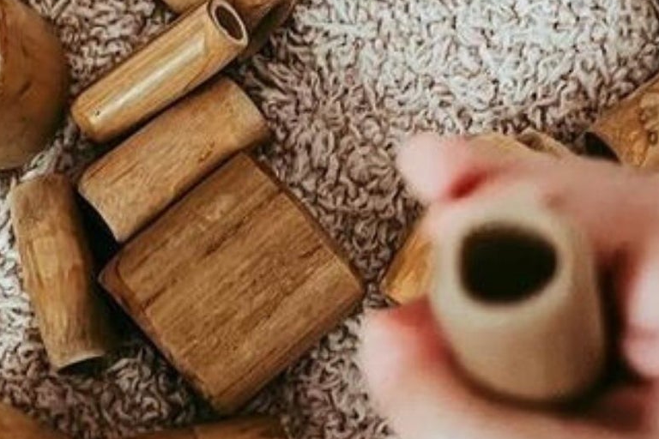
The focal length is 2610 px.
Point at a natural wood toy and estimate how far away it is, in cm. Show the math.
Location: (233, 285)
Endpoints: (129, 315), (336, 248)
Apparent size = sqrt((336 - 129)^2 + (315 - 248)^2) = 218 px
Real size: about 4.6 cm
Depth = focal length * real size / apparent size = 2610 * 4.6 / 218 = 55.1 cm
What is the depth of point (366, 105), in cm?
58.3
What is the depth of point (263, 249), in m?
0.552
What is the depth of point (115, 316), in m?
0.565
